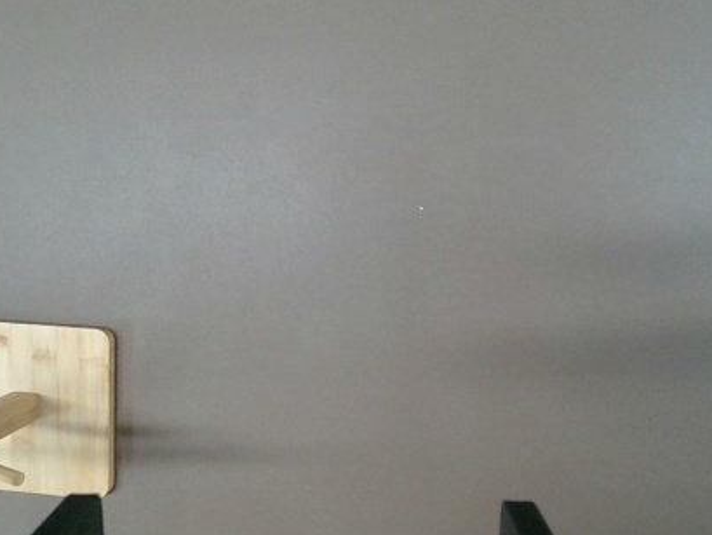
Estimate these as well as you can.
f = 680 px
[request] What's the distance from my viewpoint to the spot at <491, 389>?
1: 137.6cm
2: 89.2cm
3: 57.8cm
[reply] 3
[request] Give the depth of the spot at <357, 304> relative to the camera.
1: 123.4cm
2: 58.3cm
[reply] 2
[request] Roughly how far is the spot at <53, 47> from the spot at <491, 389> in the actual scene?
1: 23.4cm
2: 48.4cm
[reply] 2
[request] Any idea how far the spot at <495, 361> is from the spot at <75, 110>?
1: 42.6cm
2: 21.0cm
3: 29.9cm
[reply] 1
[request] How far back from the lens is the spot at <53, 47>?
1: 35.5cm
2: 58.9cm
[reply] 2
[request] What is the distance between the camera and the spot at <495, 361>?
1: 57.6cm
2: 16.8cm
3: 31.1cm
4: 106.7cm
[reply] 1
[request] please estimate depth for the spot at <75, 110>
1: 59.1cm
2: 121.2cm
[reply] 1
